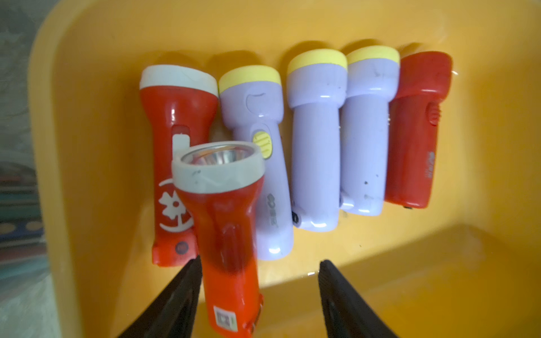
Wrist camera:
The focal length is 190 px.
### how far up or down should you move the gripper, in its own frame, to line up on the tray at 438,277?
9.5 cm down.

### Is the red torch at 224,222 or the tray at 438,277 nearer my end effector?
The red torch.

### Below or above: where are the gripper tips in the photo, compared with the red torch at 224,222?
Below.

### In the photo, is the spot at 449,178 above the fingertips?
Yes.

